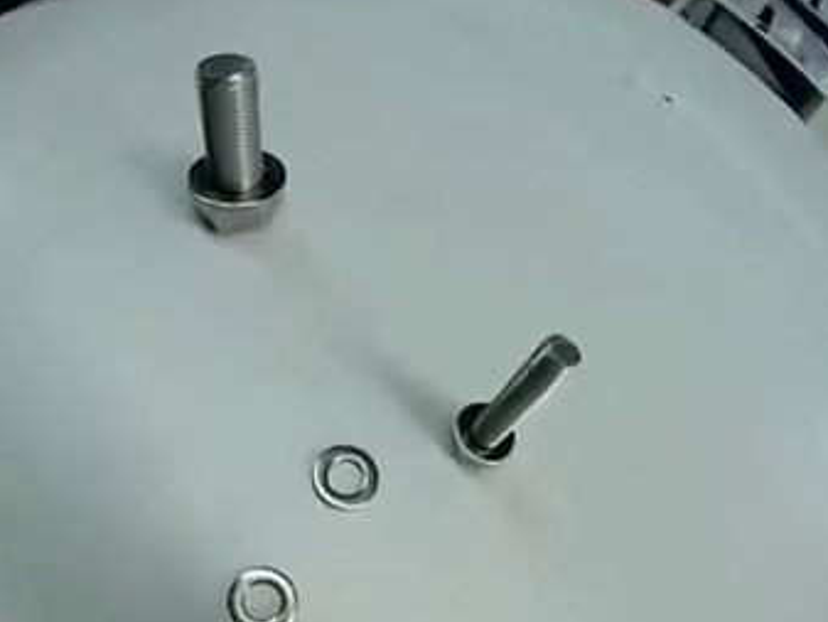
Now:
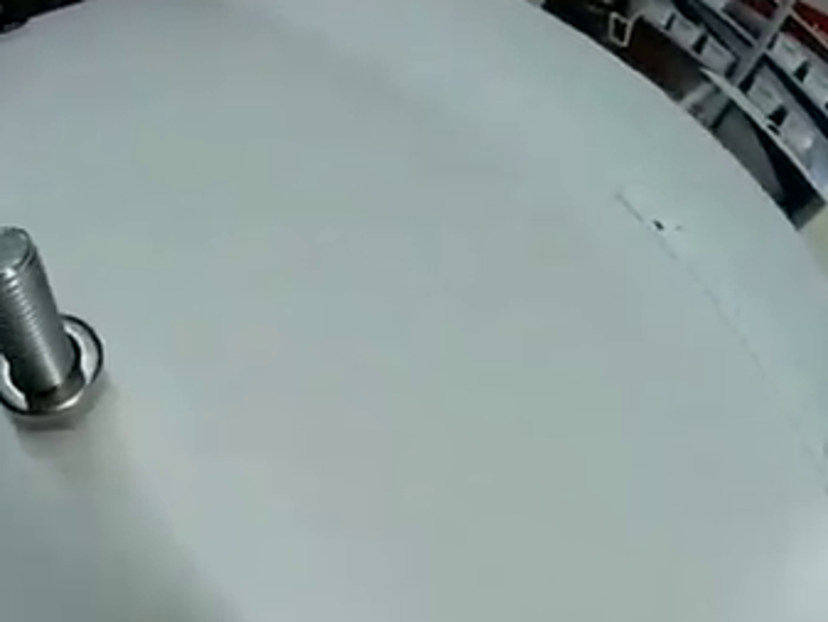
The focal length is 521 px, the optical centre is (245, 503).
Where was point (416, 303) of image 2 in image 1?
[496, 144]
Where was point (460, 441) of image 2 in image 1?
[559, 232]
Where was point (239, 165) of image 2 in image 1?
[323, 61]
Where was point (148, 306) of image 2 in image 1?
[291, 151]
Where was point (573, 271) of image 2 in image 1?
[604, 127]
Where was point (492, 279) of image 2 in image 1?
[545, 130]
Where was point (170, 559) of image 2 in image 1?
[370, 311]
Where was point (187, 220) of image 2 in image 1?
[298, 97]
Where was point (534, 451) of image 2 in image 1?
[613, 242]
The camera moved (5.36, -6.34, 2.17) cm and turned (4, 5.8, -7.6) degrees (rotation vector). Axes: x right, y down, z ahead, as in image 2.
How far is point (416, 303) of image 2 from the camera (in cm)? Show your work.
In image 1: (496, 144)
Lens distortion: too large to triangulate
Estimated depth ≈ 18.5 cm
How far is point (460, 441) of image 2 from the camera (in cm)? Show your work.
In image 1: (559, 232)
Lens distortion: too large to triangulate
Estimated depth ≈ 16.7 cm
